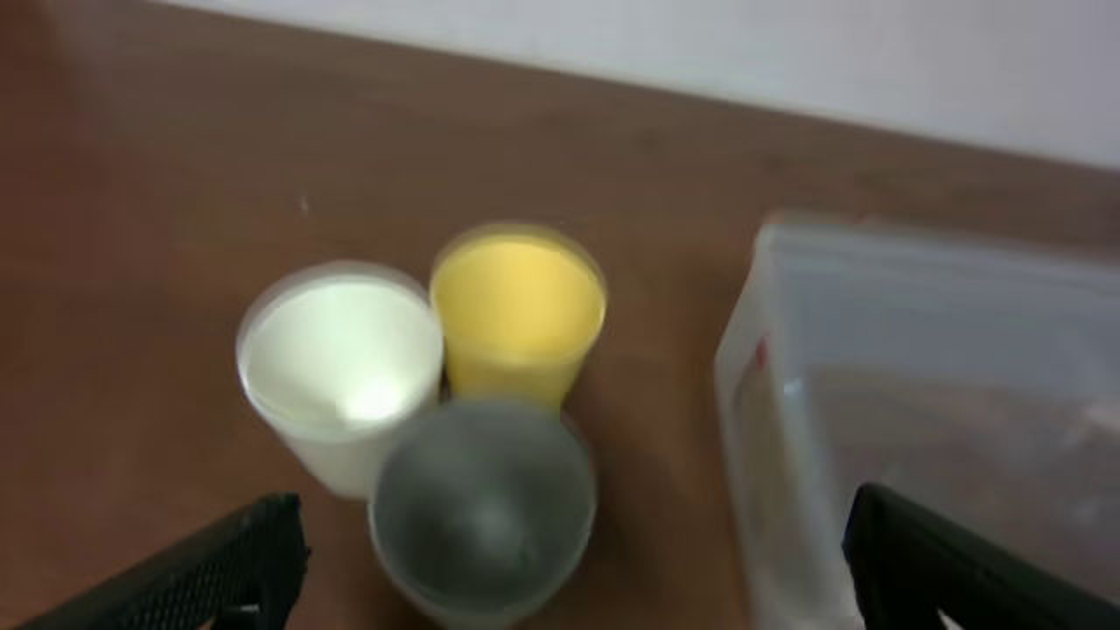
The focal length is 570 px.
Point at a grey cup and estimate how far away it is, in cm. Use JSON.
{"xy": [482, 508], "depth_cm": 27.3}
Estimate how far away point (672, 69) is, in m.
0.547
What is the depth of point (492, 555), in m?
0.266
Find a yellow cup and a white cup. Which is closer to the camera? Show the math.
Yellow cup: at (517, 307), depth ≈ 30.2 cm
White cup: at (343, 359), depth ≈ 27.0 cm
Comparison: 27.0 < 30.2
Closer to the camera: white cup
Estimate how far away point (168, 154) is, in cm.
41.3
